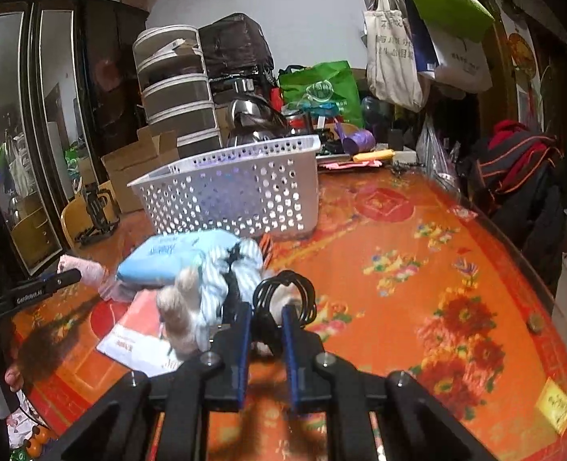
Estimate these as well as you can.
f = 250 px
> Point to the table, then give the depth in metres.
410,259, 0.270 metres
> How far is pixel 437,238 from me, looking through this camera in metres?
0.298
